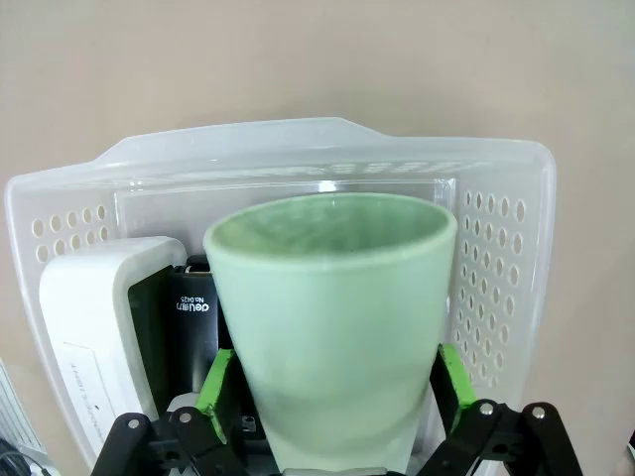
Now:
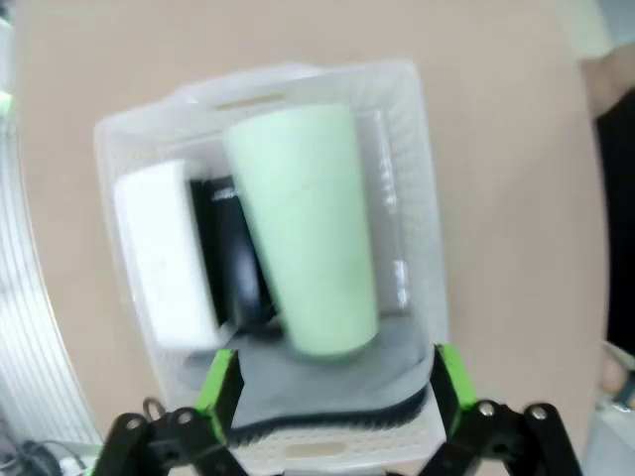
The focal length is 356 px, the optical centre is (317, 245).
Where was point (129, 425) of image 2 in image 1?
on the gripper
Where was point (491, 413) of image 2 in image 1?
on the gripper
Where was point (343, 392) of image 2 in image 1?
out of view
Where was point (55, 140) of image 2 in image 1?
out of view
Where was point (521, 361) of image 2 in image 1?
out of view
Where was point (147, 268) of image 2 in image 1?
[77, 404]
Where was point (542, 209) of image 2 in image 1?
[614, 331]
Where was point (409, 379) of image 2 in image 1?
out of view
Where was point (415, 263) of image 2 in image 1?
hidden
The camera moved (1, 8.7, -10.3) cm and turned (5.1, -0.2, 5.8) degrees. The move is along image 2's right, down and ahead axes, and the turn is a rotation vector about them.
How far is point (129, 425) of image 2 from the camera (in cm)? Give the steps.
In image 1: it moves with the camera, so can't triangulate
Depth ≈ 9.2 cm
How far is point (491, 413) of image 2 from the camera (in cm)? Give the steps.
In image 1: it moves with the camera, so can't triangulate
Depth ≈ 9.4 cm
